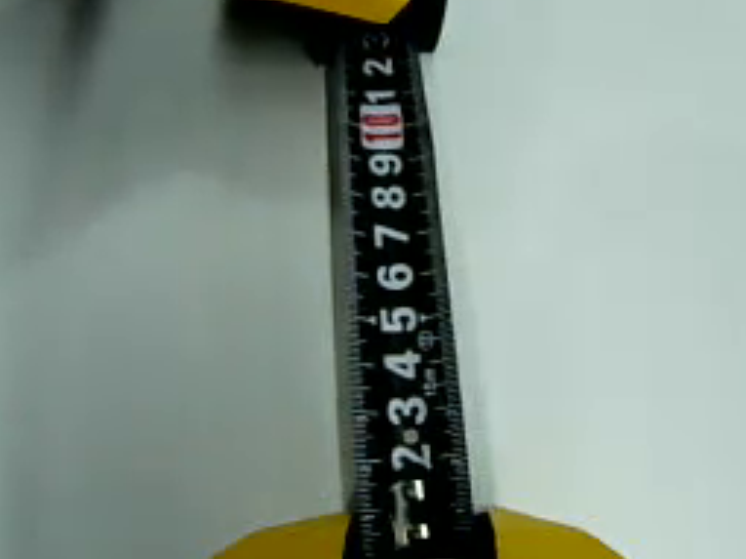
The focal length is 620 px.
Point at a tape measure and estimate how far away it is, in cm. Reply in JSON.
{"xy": [408, 458], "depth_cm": 10.9}
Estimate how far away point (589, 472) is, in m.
0.127
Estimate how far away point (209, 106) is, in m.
0.171
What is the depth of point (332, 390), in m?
0.138
